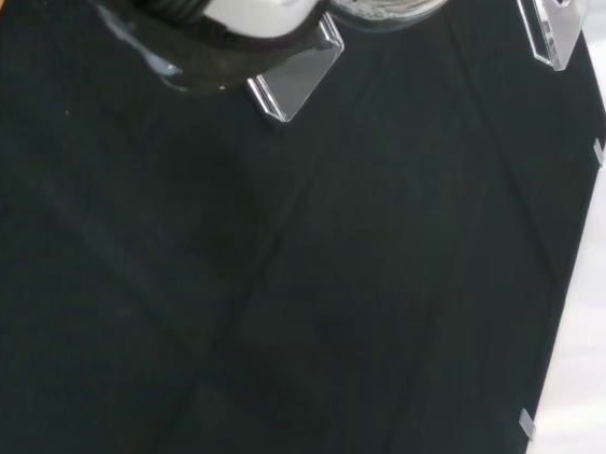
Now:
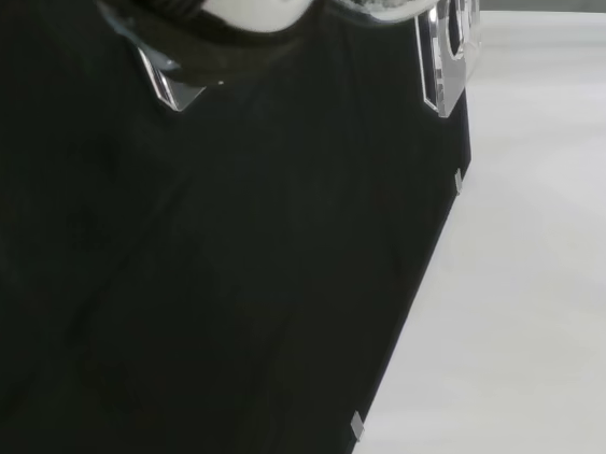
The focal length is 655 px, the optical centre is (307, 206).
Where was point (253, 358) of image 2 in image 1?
[401, 360]
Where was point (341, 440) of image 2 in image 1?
[511, 440]
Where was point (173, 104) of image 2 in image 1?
[281, 116]
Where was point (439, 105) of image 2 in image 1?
[553, 60]
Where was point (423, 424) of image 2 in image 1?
[600, 416]
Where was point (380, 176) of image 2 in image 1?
[508, 159]
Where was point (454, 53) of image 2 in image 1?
[560, 1]
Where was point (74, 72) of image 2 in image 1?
[184, 99]
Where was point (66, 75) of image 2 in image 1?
[176, 103]
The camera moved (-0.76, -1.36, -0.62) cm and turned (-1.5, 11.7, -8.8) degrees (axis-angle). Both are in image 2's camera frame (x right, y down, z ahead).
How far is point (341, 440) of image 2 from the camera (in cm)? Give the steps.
Match in image 1: (511, 440)
Lens distortion: small
Without the rotation = (511, 440) rotated by (1.5, -11.7, 8.8) degrees = (336, 430)
Parallax in y = 430 - 440 = -10 px
Pixels from centre = 430 - 206 = 224 px
Depth = (focal length × move down - pixels from centre × move ahead) / parallax = (655 × (-1.36) - 224 × (-0.62)) / (-10) = (-890.8 - (-138.88)) / (-10) = -751.92 / (-10) = 75.2 cm
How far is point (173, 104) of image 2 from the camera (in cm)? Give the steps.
Match in image 1: (281, 116)
Lens distortion: small
Without the rotation = (281, 116) rotated by (1.5, -11.7, 8.8) degrees = (160, 82)
Parallax in y = 82 - 104 = -22 px
Pixels from centre = 82 - 206 = -124 px
Depth = (focal length × move down - pixels from centre × move ahead) / parallax = (655 × (-1.36) - (-124) × (-0.62)) / (-22) = (-890.8 - 76.88) / (-22) = -967.68 / (-22) = 44.0 cm
